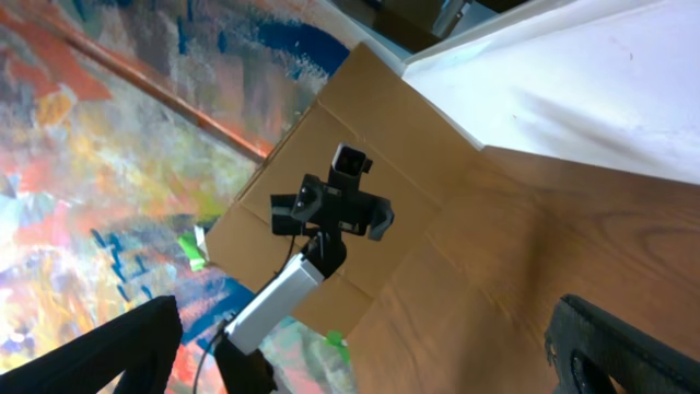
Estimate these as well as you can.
The 3D distance between the spot at column 644, row 317 and the spot at column 381, row 64 comes to 33.3 in.
The 3D distance between the spot at column 55, row 250 and the spot at column 153, row 277 comes to 11.5 in.
The 3D distance between the spot at column 537, row 280 and the spot at column 191, row 222 comes to 37.7 in.
The spot at column 153, row 277 lies at roughly 44.6 in from the camera.
From where the picture was taken, the spot at column 55, row 250 is about 42.2 in away.
The spot at column 537, row 280 is at a depth of 27.2 in.
